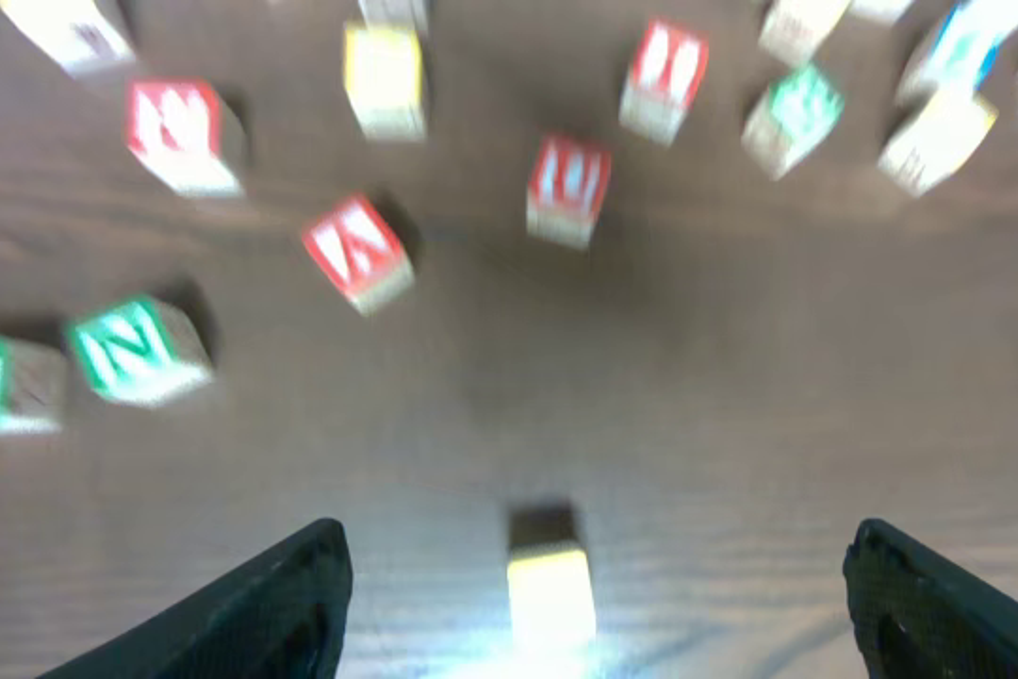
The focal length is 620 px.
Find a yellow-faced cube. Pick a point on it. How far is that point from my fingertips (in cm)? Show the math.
Where the fingertips would meet: at (585, 558), depth: about 9.5 cm
Yellow-faced cube: at (385, 65), depth: about 25.5 cm
Forward = object depth - fingertip depth = 25.5 - 9.5 = 16.0 cm
Right of the fingertips: about -8.5 cm
Down from the fingertips: about -14.9 cm
Distance = sqrt(forward^2 + right^2 + down^2) = sqrt(16.0^2 + (-8.5)^2 + (-14.9)^2) = 23.5 cm
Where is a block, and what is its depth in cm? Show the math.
Position in the image: (666, 76)
Edge pixels: (630, 69), (694, 96)
Apparent size = sqrt((694 - 630)^2 + (96 - 69)^2) = 69 px
Real size: about 3.1 cm
Distance from the camera = focal length * real size / apparent size = 620 * 3.1 / 69 = 27.9 cm
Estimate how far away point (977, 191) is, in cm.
32.1
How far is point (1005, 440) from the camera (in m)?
0.30
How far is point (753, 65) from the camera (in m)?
0.32
